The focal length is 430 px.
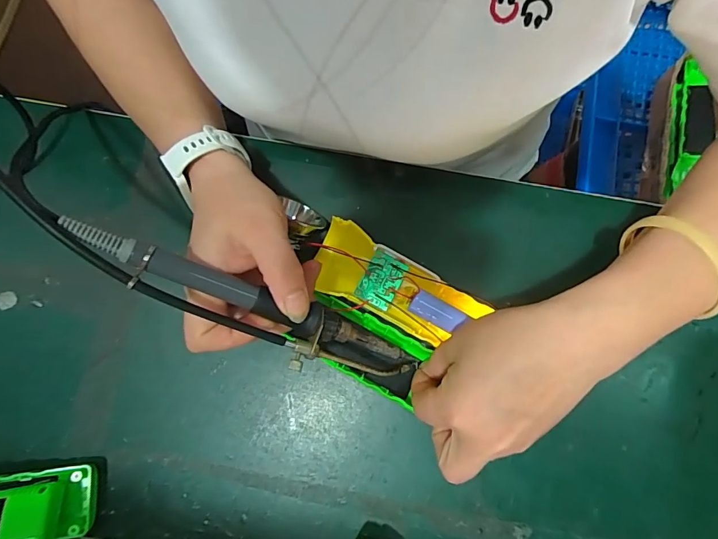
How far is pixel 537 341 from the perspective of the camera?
205mm

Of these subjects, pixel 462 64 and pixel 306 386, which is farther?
pixel 306 386

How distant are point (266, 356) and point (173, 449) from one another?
89 millimetres

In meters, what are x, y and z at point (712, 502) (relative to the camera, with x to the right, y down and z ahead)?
(0.238, 0.157, 0.274)

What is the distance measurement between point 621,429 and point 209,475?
287 millimetres

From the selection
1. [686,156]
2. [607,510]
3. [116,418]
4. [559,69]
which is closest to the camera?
[559,69]

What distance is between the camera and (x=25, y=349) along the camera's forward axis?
12.72 inches

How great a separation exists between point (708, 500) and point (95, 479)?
41.1 cm

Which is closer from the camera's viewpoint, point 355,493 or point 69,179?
point 355,493

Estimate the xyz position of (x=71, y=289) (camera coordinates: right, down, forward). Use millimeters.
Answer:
(-213, 15, 328)

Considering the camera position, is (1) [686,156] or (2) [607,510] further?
(1) [686,156]

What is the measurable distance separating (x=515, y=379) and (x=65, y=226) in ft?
0.730

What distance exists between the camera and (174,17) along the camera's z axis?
245 mm

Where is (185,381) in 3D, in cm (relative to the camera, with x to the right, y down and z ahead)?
(-12.3, 8.0, 31.0)

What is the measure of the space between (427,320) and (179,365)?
18.0cm

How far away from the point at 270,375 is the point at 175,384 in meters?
0.067

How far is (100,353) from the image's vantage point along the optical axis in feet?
1.037

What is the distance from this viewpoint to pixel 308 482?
11.56 inches

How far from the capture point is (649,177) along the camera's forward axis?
0.503 m

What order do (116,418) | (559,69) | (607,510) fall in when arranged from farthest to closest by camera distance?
(116,418), (607,510), (559,69)

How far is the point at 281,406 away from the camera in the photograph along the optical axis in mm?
303

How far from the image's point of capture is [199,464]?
0.300 metres

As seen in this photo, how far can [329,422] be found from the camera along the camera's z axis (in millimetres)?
299
